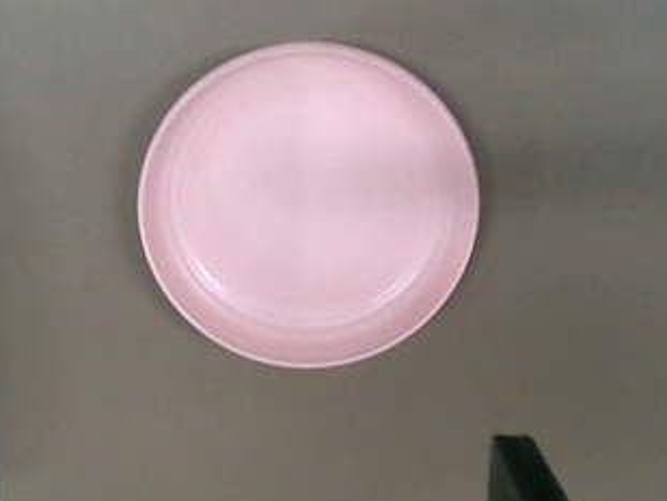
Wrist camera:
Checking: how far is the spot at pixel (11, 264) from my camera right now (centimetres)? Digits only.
51.4
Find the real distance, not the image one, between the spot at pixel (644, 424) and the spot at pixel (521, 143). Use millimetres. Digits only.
214
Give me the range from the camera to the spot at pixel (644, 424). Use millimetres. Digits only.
577
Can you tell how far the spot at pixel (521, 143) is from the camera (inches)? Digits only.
19.9
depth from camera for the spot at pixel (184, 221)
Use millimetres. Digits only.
502
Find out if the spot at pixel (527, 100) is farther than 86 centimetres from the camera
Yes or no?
No.
